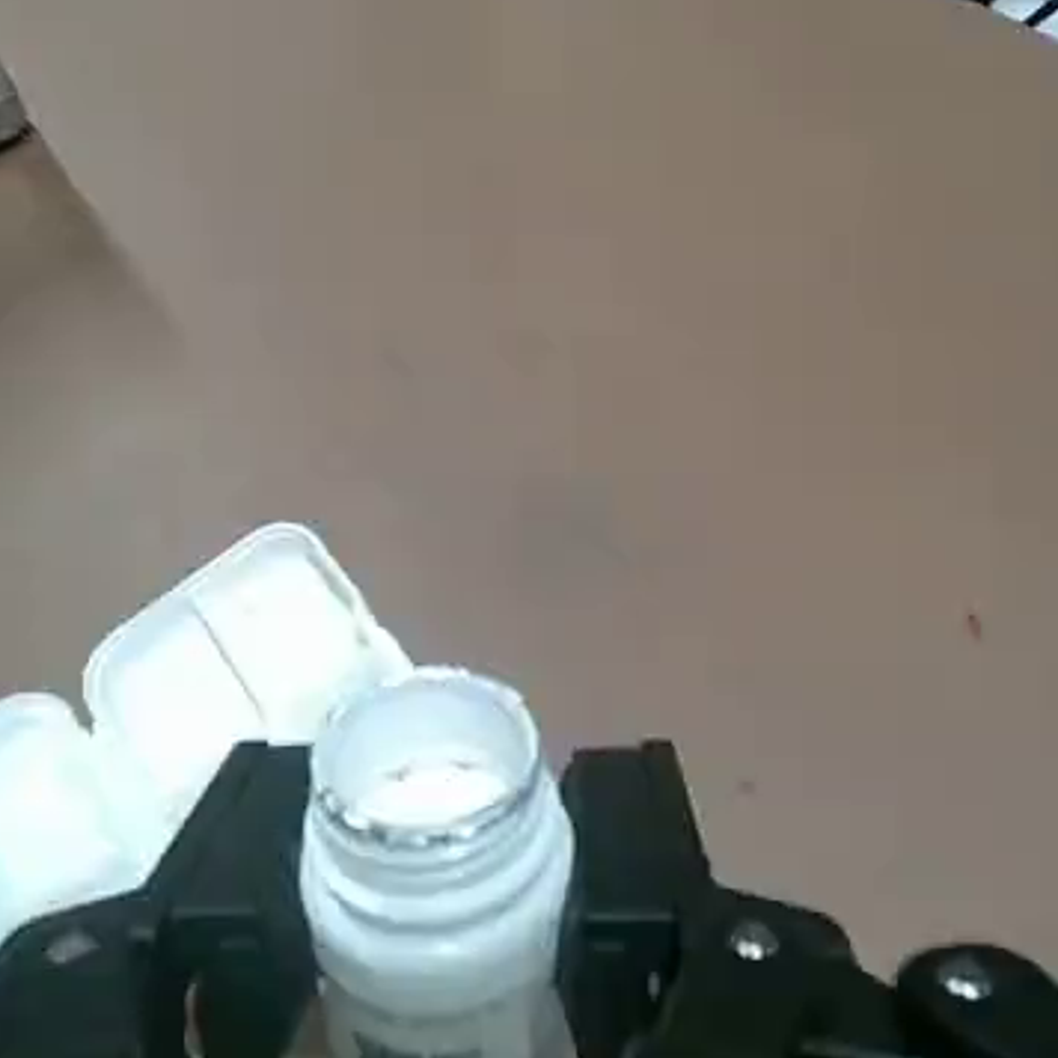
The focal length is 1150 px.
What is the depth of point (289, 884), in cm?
11.6
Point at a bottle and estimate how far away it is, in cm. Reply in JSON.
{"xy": [435, 854], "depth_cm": 10.9}
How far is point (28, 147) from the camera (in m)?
0.48
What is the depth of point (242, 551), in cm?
32.2
